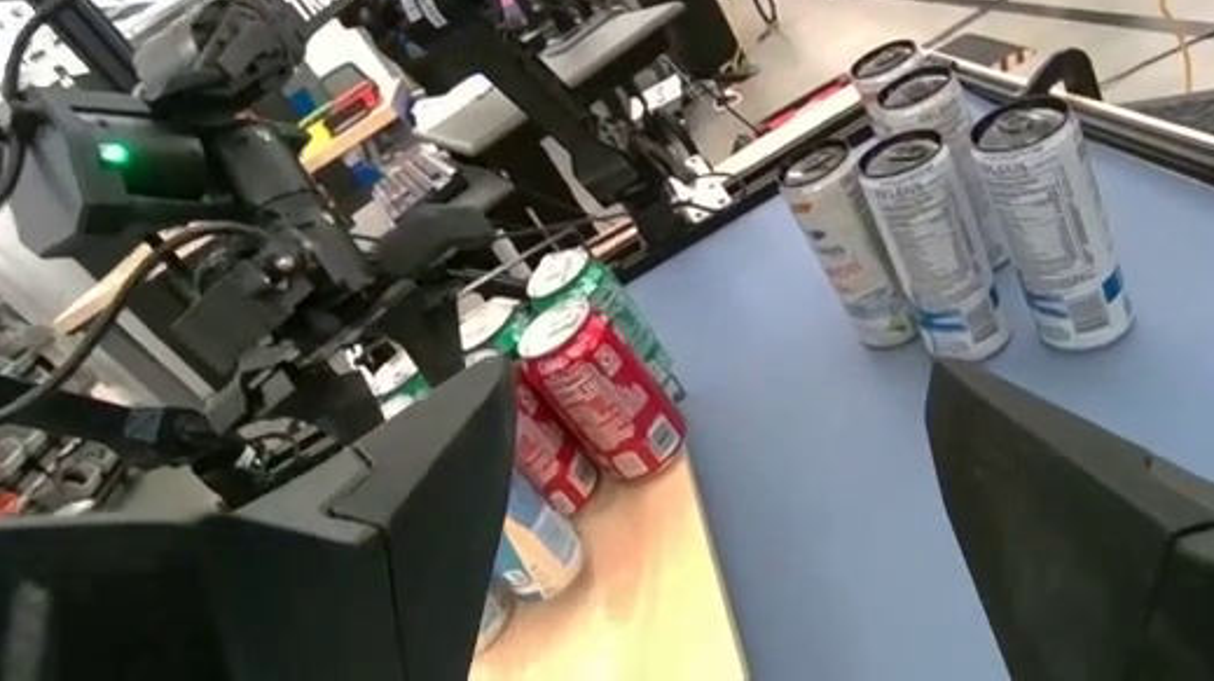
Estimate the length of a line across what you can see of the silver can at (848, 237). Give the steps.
Real span ≈ 15.8 cm
Opposite edges: (807, 155), (901, 343)
Span in the image = √((901 − 807)² + (343 − 155)²) = 210 px
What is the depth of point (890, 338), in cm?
55.8
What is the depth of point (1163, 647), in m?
0.063
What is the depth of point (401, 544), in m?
0.065
